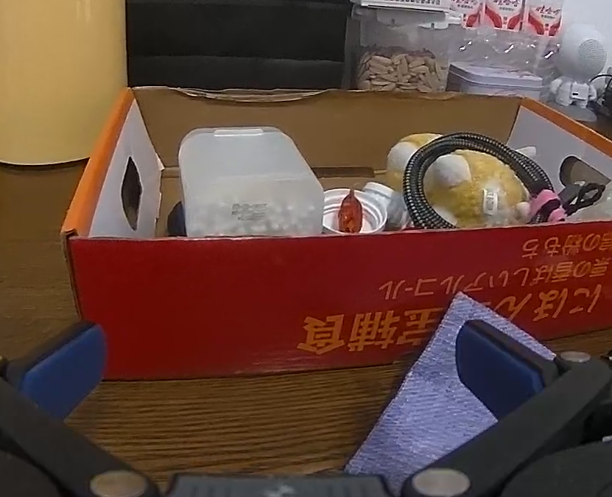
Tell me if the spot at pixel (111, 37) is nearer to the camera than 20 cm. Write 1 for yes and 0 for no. 0
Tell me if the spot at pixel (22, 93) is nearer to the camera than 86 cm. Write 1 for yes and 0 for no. 1
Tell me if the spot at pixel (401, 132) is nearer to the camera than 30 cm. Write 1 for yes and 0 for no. 0
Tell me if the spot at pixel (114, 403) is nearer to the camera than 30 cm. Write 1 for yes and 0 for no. 1
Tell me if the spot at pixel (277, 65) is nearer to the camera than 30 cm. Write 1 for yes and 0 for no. 0
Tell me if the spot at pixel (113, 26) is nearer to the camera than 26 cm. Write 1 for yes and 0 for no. 0
